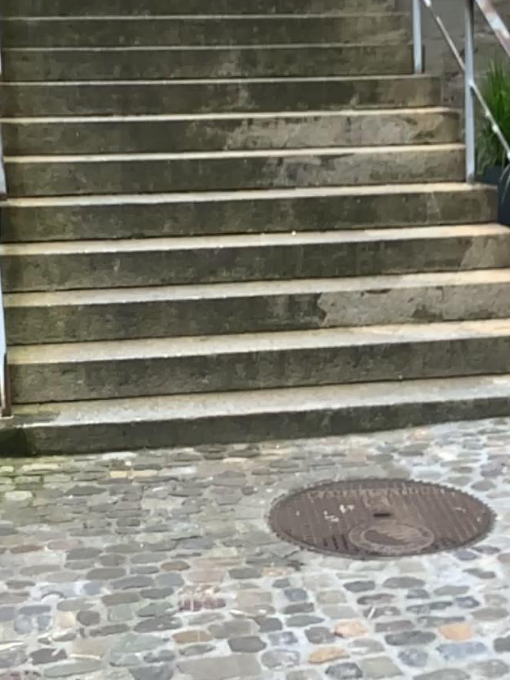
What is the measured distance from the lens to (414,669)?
3.06 metres

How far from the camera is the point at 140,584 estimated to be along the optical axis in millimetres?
3576

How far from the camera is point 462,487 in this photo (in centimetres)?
424

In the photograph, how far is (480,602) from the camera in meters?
3.39

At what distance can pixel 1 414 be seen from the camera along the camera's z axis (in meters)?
4.85

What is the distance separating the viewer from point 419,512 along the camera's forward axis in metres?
3.99

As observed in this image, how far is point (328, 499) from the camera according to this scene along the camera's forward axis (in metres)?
4.12
